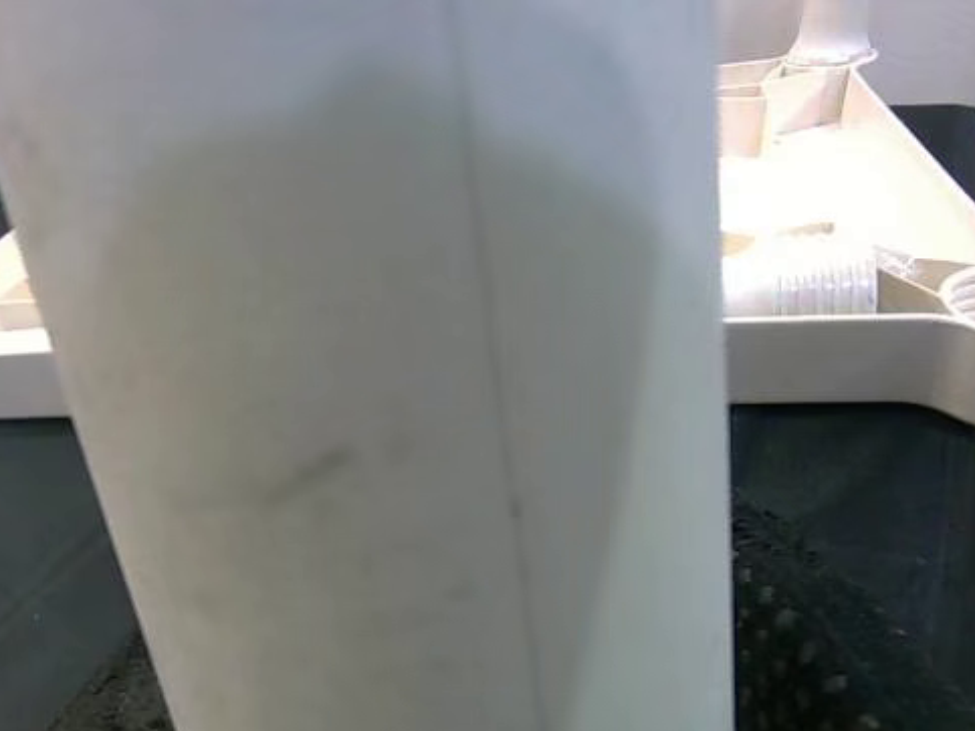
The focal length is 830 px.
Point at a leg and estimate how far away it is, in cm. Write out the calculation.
Location: (374, 505)
Opposite edges: (102, 501), (728, 460)
Size in pixels = √((728 − 102)² + (501 − 460)²) = 627 px
True size ≈ 4.5 cm
Depth = focal length × true size ÷ size in pixels = 830 × 4.5 ÷ 627 = 6.0 cm
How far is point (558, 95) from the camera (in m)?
0.049
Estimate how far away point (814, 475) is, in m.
0.265
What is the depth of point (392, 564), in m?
0.055
